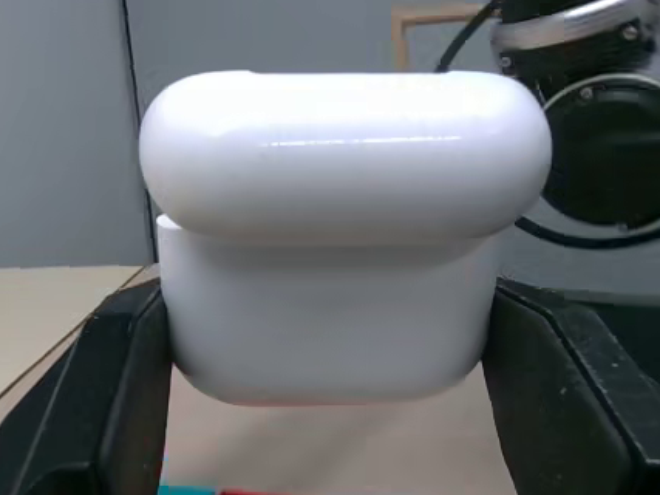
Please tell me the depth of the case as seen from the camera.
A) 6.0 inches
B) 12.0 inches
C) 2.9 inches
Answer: C
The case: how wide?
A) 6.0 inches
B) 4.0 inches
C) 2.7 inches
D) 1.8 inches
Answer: D
